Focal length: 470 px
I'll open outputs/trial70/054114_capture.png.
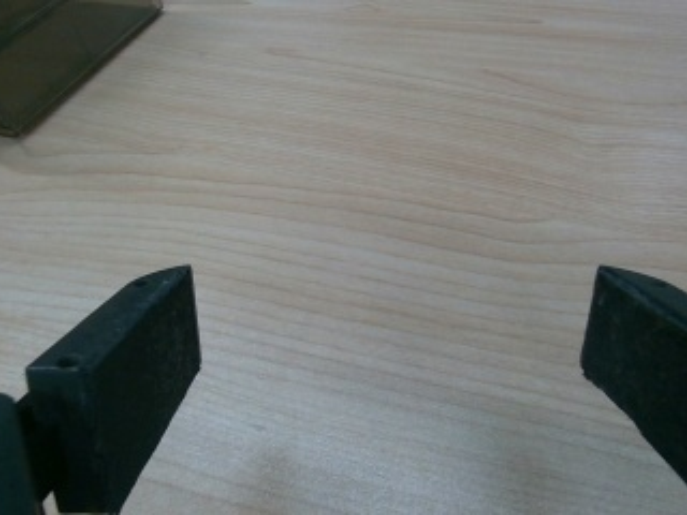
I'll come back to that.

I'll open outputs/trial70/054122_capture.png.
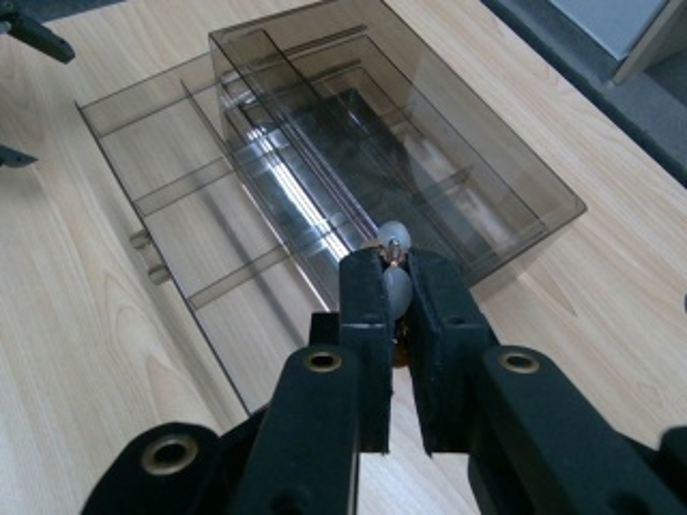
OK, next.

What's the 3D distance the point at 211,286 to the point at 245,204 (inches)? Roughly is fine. 3
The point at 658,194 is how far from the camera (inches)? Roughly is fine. 16
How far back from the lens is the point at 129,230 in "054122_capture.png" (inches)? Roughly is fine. 14
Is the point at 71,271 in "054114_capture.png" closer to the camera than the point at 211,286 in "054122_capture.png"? Yep
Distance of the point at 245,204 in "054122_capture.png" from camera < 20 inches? Yep
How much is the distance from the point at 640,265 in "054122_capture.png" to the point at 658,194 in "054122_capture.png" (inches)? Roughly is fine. 3
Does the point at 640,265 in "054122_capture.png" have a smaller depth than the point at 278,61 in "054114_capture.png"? Nope
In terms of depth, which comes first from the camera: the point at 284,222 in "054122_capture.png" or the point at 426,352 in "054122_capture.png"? point at 426,352 in "054122_capture.png"
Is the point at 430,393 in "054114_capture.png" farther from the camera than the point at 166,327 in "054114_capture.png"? Yep
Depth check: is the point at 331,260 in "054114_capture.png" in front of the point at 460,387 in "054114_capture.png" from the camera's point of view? Nope
